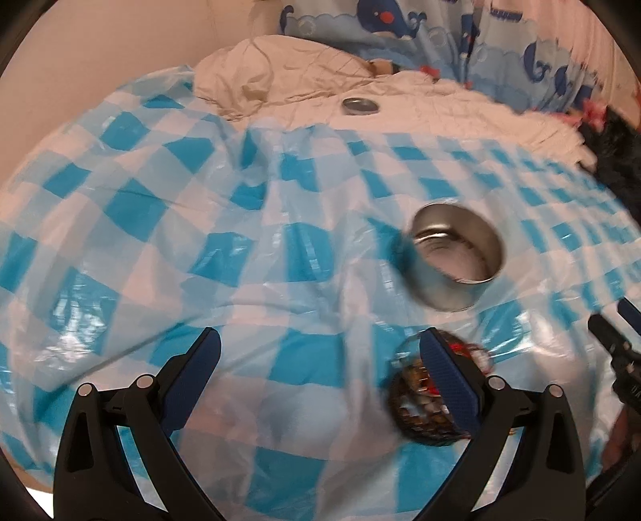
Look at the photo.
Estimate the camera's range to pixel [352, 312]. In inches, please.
7.2
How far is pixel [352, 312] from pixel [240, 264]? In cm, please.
11.0
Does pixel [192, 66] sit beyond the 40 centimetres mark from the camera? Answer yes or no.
yes
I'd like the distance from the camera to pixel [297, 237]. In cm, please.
21.9
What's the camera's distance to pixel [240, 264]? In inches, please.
8.7
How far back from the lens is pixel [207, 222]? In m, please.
0.243
